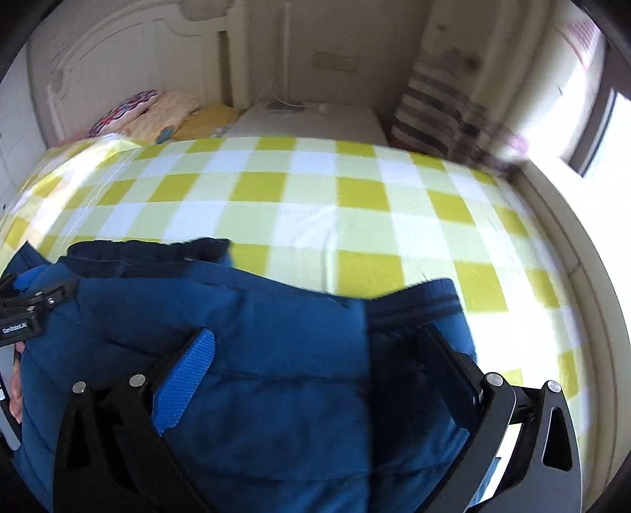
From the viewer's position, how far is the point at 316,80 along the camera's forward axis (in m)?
0.752

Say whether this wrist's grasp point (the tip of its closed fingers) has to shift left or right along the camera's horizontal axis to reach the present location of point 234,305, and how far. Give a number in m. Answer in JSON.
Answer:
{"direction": "left", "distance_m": 0.043}

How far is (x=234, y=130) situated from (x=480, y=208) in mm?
689

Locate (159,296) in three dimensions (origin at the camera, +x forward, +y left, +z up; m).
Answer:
(0.118, 0.090, -0.021)

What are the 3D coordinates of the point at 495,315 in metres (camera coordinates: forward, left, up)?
(0.164, -0.154, -0.047)

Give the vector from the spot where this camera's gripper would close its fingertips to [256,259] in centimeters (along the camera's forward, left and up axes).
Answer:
(5.8, 4.8, 3.7)

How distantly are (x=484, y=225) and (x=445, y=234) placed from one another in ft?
0.226

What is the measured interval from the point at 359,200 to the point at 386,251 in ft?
0.219

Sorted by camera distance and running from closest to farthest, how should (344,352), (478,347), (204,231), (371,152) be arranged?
1. (344,352)
2. (478,347)
3. (204,231)
4. (371,152)

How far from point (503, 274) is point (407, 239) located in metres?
0.111

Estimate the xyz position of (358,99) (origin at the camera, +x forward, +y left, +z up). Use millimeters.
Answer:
(805, -168, 639)

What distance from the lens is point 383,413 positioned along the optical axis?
9.9 cm

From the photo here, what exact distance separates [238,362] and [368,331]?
0.070m

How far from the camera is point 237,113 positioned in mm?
775

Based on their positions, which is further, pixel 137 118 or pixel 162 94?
pixel 162 94

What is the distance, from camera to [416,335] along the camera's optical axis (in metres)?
0.113

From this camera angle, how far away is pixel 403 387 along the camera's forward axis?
0.328 feet

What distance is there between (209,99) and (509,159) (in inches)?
40.90

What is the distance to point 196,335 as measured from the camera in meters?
0.096

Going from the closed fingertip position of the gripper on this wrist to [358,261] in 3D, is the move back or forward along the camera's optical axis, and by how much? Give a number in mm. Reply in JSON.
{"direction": "forward", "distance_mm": 62}

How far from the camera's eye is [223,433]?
8.4 cm

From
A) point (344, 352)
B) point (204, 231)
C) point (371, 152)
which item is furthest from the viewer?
point (371, 152)

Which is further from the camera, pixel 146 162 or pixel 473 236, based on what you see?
pixel 146 162

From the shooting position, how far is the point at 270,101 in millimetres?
813

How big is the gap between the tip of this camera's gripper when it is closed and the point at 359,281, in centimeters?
6.3

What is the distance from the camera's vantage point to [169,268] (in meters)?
0.139

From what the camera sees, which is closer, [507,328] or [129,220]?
[507,328]
